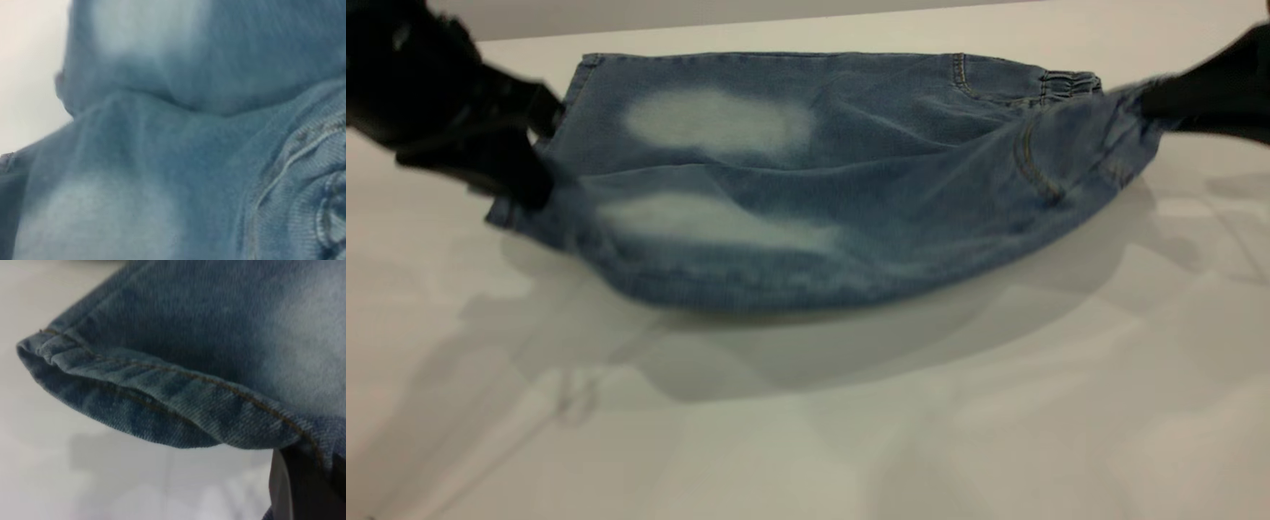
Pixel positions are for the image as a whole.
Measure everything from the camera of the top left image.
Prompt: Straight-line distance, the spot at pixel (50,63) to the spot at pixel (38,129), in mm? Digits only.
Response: 77

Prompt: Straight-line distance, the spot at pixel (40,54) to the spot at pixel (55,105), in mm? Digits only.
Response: 90

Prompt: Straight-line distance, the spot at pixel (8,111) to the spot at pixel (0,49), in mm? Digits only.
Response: 110

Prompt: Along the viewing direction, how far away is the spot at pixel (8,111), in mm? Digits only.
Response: 750

